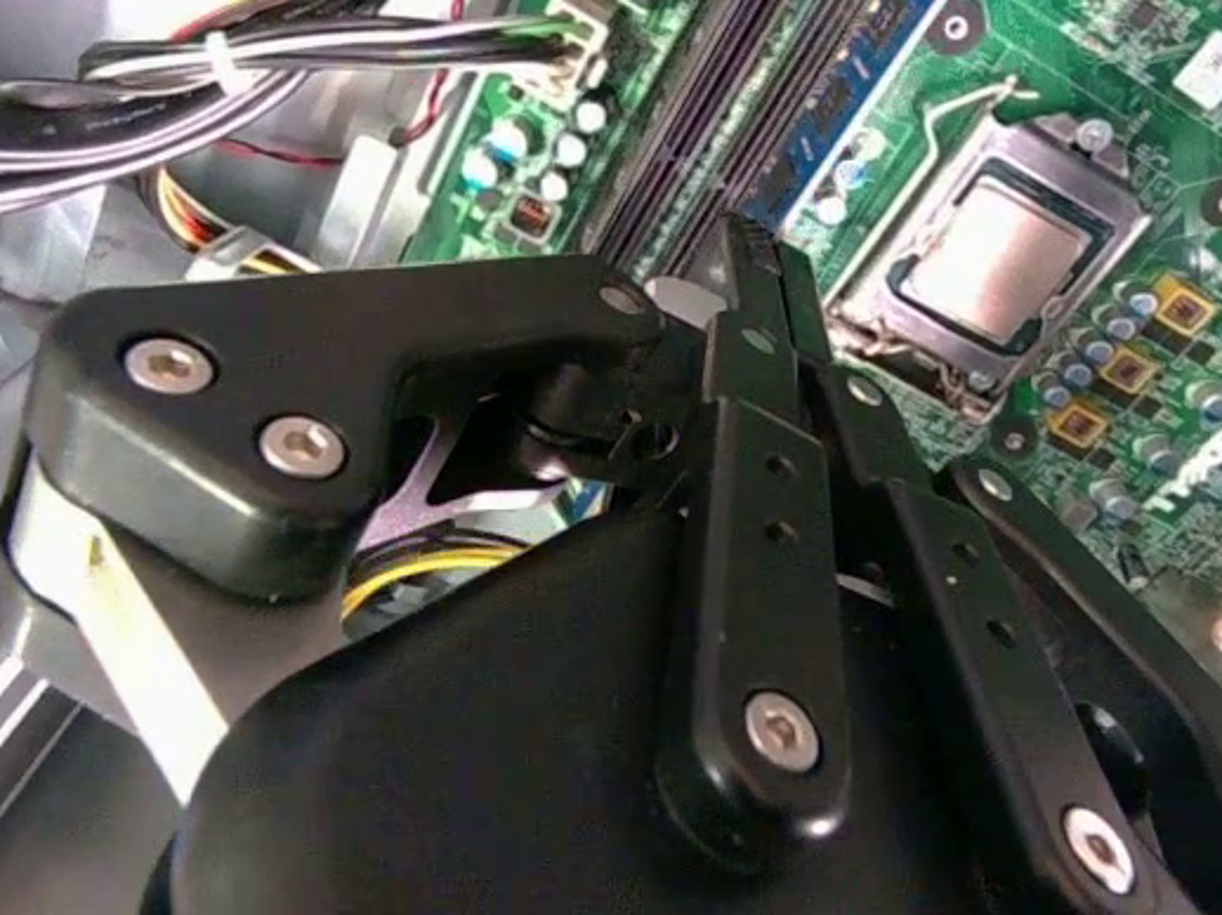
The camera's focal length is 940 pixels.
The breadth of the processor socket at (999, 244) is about 6.5 cm.
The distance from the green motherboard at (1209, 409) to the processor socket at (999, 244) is 7.3 cm.
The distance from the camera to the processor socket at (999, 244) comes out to 20.8 cm.
